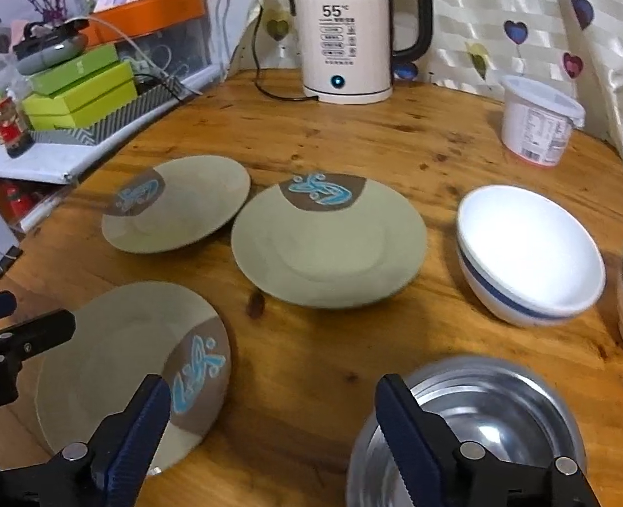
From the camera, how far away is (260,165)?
1.241 ft

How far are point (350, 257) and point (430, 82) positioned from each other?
488 millimetres

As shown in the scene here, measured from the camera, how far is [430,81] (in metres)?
0.57

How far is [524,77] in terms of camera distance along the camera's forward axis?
517 mm

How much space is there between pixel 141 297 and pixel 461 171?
1.121 ft

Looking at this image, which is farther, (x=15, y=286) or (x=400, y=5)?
(x=400, y=5)

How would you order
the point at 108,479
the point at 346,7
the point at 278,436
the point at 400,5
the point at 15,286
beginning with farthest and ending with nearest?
the point at 400,5
the point at 346,7
the point at 15,286
the point at 278,436
the point at 108,479

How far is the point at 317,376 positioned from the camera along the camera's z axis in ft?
0.68

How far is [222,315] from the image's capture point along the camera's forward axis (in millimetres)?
240

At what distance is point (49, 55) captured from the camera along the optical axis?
426 millimetres

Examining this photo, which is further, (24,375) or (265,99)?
(265,99)

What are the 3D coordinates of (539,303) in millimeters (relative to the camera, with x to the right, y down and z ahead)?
(127, 24, 164)

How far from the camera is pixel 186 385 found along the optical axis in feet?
0.65

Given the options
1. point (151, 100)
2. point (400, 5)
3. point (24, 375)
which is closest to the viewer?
point (24, 375)

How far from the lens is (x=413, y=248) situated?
0.25 m

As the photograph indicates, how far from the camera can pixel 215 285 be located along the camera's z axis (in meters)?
0.26

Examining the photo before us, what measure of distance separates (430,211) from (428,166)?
80mm

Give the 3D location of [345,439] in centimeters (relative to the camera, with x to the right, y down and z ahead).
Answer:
(2.2, 10.3, 17.7)

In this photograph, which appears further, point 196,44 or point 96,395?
point 196,44

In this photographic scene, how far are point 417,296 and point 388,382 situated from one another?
0.498 feet

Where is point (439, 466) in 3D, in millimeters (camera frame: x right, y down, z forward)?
(31, 48, 67)

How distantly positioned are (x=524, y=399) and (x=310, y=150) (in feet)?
1.08

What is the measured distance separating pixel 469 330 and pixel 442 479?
0.582 ft
